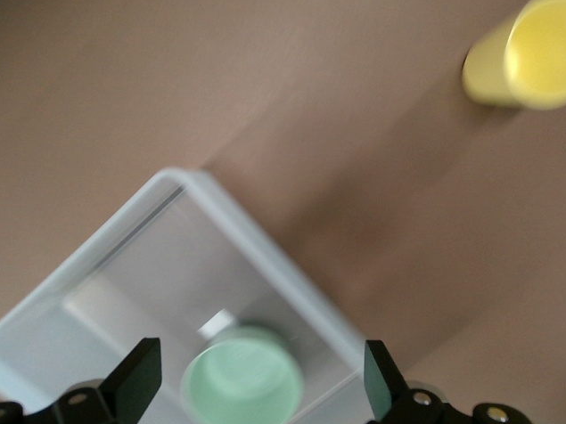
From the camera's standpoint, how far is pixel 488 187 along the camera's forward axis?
359mm

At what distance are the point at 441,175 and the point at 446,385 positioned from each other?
25.8 cm

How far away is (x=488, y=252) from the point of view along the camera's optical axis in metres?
0.38

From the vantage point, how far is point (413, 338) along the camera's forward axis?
398 mm

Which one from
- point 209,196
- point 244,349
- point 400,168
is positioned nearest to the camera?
point 209,196

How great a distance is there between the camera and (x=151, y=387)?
13.9 cm

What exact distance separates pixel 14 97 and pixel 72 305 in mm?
220

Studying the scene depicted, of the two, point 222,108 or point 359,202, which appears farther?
point 359,202

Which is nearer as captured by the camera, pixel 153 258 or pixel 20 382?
pixel 153 258

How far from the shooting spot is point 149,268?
370 mm

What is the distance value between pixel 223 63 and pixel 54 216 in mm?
233

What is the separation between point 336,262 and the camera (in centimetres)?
37.4

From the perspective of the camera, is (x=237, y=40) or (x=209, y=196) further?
(x=237, y=40)

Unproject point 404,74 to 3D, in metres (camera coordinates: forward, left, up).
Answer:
(0.333, -0.117, 0.133)

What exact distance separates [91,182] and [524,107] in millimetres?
443

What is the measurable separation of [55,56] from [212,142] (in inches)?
6.42

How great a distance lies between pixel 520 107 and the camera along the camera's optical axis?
342 mm

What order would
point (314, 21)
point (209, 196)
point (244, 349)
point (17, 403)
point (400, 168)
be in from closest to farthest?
point (17, 403)
point (209, 196)
point (314, 21)
point (400, 168)
point (244, 349)

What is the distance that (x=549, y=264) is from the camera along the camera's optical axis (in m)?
0.38

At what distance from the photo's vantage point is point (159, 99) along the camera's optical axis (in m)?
0.33

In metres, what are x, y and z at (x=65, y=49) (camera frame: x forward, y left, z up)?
(0.322, 0.203, 0.152)

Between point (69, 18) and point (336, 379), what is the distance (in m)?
0.47

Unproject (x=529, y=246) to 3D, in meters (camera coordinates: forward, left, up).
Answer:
(0.374, -0.272, -0.038)
